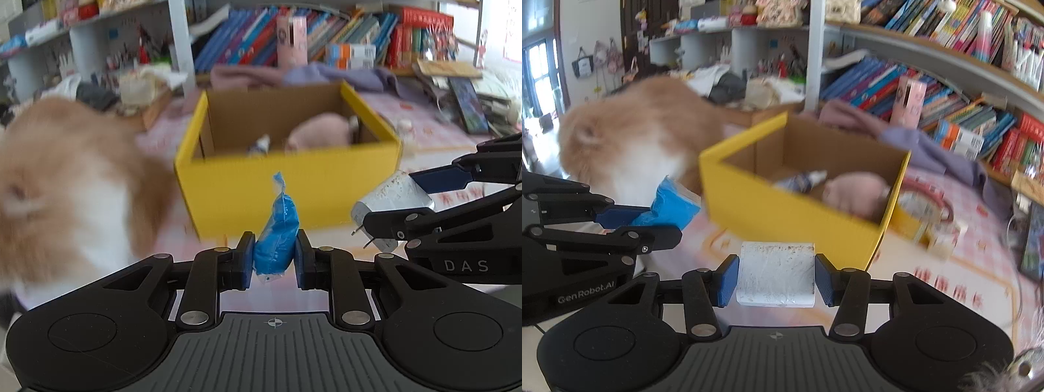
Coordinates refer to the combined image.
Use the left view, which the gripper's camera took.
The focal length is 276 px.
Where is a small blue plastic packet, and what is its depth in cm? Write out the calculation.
Location: (277, 237)
Edge pixels: (266, 280), (289, 196)
Size in the image = sqrt((289 - 266)^2 + (280 - 196)^2) = 87 px
Physical size ≈ 4.5 cm
Depth = focal length * physical size / size in the image = 276 * 4.5 / 87 = 14.3 cm
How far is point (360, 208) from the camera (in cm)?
18.2
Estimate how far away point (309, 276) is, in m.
0.10
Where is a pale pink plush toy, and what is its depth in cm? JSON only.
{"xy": [322, 135], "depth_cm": 39.1}
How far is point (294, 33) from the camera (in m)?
0.67
